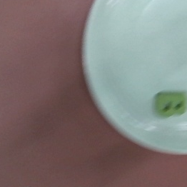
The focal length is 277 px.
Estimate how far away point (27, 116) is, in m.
0.274
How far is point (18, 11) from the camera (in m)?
0.243
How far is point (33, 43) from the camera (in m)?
0.253
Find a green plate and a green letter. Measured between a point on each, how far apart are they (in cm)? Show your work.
Green plate: pixel (118, 3), depth ~ 24.2 cm
Green letter: pixel (170, 103), depth ~ 27.3 cm
Offset across the image ~ 10.2 cm
Depth offset = 27.3 - 24.2 = 3.1 cm
Straight-line distance = sqrt(offset across the image**2 + depth offset**2) = sqrt(10.2**2 + 3.1**2) = 10.7 cm
